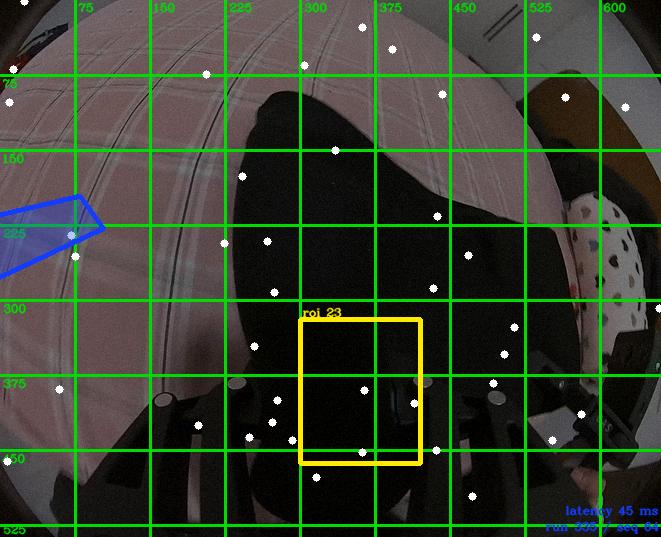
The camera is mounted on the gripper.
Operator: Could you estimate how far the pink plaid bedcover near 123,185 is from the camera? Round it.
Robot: 15 centimeters
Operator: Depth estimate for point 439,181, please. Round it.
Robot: 28 centimeters
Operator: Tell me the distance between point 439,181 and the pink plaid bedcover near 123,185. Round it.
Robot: 33 centimeters
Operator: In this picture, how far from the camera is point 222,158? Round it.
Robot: 19 centimeters
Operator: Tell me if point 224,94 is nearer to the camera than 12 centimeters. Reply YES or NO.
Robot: NO
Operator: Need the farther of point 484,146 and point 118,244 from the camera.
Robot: point 484,146
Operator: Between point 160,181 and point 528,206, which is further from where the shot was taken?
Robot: point 528,206
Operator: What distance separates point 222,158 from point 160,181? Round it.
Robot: 5 centimeters
